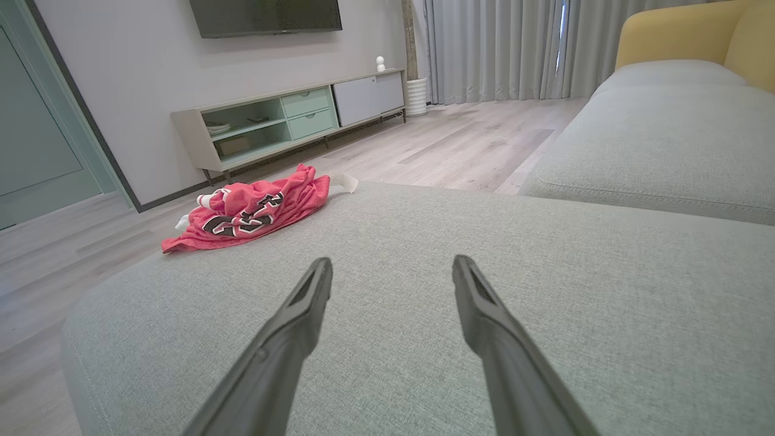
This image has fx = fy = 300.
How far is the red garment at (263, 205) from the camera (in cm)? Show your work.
Real size ≈ 21.4 cm
Opposite edges: (186, 228), (329, 187)
Size in the image = √((329 − 186)² + (228 − 187)²) = 149 px
Distance from the camera = focal length × real size ÷ size in the image = 300 × 21.4 ÷ 149 = 43.1 cm
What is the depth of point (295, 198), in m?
0.415
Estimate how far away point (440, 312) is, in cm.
22.9
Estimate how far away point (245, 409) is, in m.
0.057
